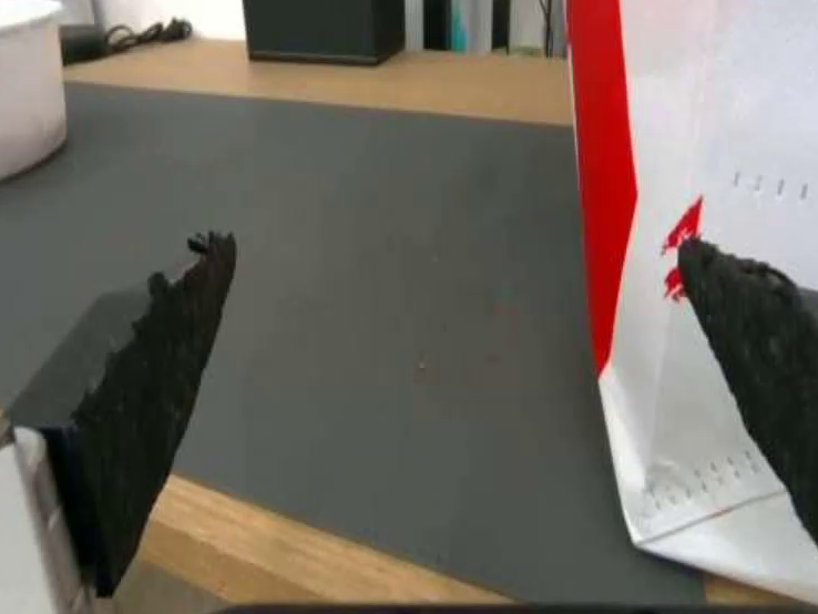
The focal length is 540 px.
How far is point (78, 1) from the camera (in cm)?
99.4
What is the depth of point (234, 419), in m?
0.245
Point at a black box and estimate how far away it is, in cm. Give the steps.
Pixel: (337, 12)
Endpoints: (244, 12), (404, 12)
Apparent span = 404 - 244 = 160 px
Real span ≈ 22.6 cm
Distance = focal length × real span / apparent span = 540 × 22.6 / 160 = 76.3 cm
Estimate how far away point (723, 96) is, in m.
0.146
